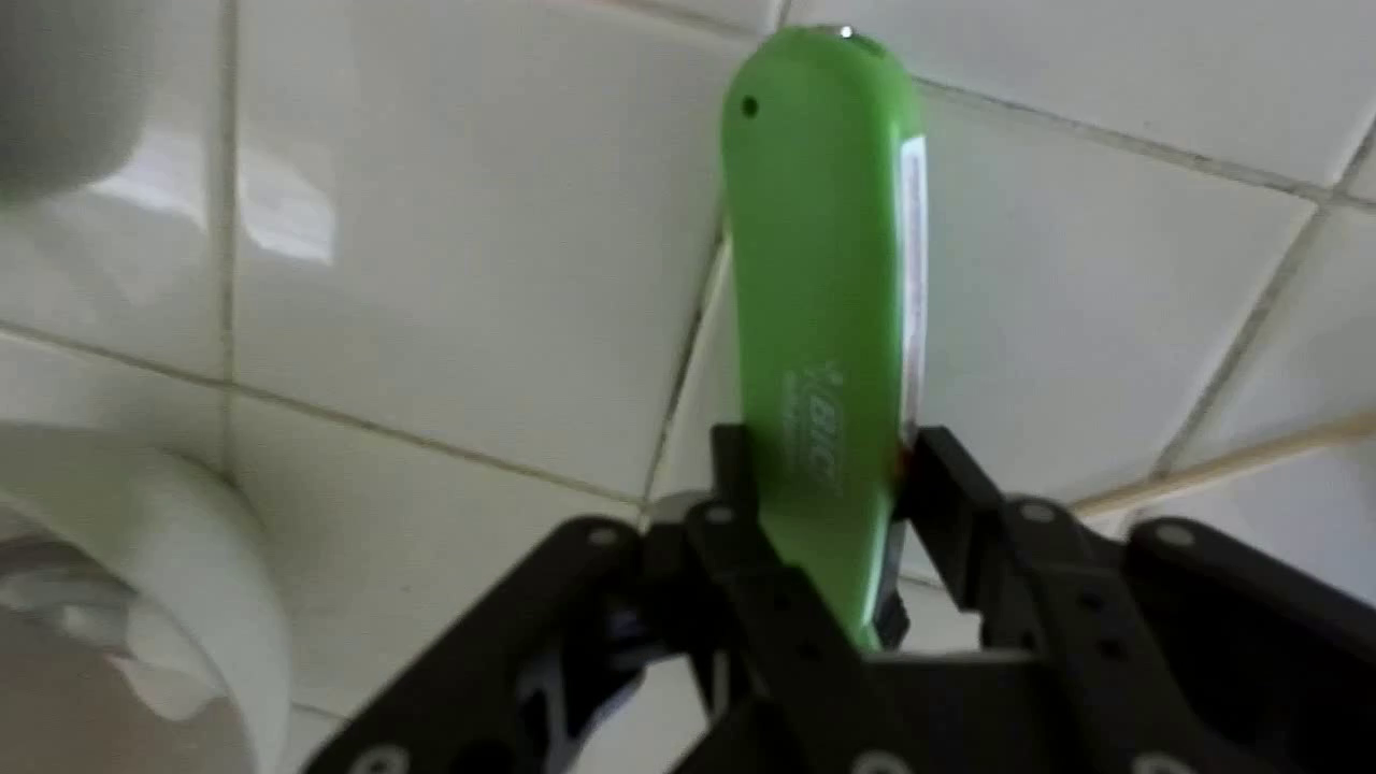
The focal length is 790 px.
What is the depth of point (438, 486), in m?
0.210
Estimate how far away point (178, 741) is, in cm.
21.7
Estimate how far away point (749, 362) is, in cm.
16.1
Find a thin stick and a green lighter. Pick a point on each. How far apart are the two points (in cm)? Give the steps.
Thin stick: pixel (1224, 472), depth ≈ 18.4 cm
Green lighter: pixel (818, 235), depth ≈ 14.1 cm
Gap in the image plane ≈ 11.2 cm
Depth gap = 18.4 - 14.1 = 4.3 cm
Straight-line distance = sqrt(gap in the image plane^2 + depth gap^2) = sqrt(11.2^2 + 4.3^2) = 12.0 cm
